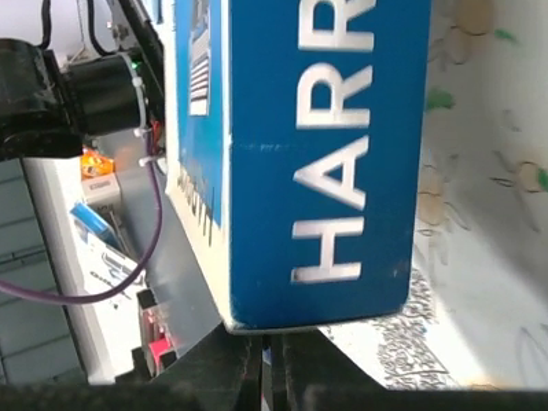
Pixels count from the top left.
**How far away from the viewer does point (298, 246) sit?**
3.6 inches

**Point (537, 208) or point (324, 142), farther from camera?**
point (537, 208)

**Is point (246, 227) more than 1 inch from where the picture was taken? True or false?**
true

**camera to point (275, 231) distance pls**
3.6 inches

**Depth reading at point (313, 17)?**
3.3 inches

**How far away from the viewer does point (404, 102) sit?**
3.5 inches

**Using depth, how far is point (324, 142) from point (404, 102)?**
0.6 inches

